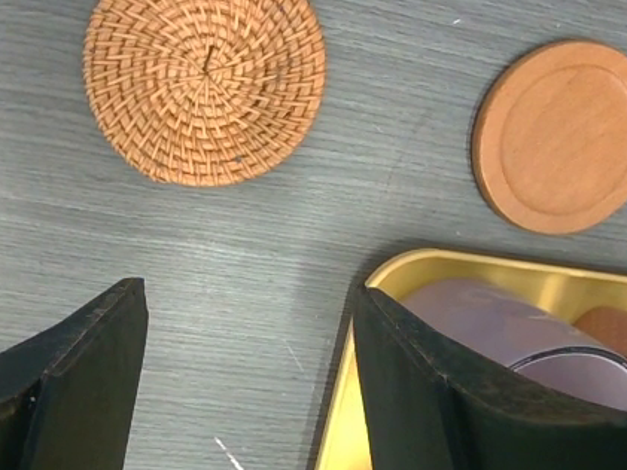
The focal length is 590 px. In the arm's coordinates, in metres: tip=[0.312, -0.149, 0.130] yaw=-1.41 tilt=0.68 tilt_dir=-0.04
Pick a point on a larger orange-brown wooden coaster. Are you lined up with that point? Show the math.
Larger orange-brown wooden coaster: at (565, 128)
Spot straight below the gripper: (209, 211)
Gap right in the image ≈ 0.162 m
Gap up in the image ≈ 0.038 m
Image right, in the arm's axes = (cos(yaw), sin(yaw)) = (cos(-1.41), sin(-1.41)) = (0.160, -0.987)
Image up, in the arm's axes = (-sin(yaw), cos(yaw)) = (0.987, 0.160)
Move = gap right × image right + gap up × image up = 0.162 × (0.160, -0.987) + 0.038 × (0.987, 0.160) = (0.063, -0.154) m
Target = tip + move = (0.312, -0.149) + (0.063, -0.154) = (0.375, -0.303) m
Length of the move = √(0.063² + (-0.154)²) = 0.166 m
Lined up (within 0.02 m)? 0.166 ≥ 0.02, so no
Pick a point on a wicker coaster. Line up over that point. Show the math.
Wicker coaster: at (204, 51)
Spot straight below the gripper: (209, 211)
Gap right in the image ≈ -0.002 m
Gap up in the image ≈ 0.067 m
Image right, in the arm's axes = (cos(yaw), sin(yaw)) = (cos(-1.41), sin(-1.41)) = (0.160, -0.987)
Image up, in the arm's axes = (-sin(yaw), cos(yaw)) = (0.987, 0.160)
Move = gap right × image right + gap up × image up = -0.002 × (0.160, -0.987) + 0.067 × (0.987, 0.160) = (0.066, 0.013) m
Target = tip + move = (0.312, -0.149) + (0.066, 0.013) = (0.378, -0.136) m
Length of the move = √(0.066² + 0.013²) = 0.067 m
Lined up already (within 0.02 m)? 0.067 ≥ 0.02, so no
